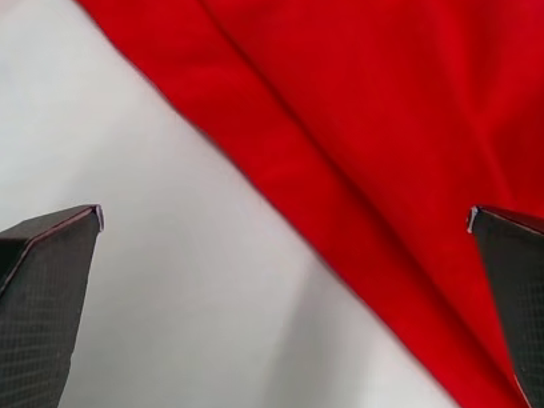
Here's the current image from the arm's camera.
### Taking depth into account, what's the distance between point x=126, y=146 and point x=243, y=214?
44 millimeters

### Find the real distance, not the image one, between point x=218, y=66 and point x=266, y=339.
95 millimeters

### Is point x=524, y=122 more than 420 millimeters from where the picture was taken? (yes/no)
No

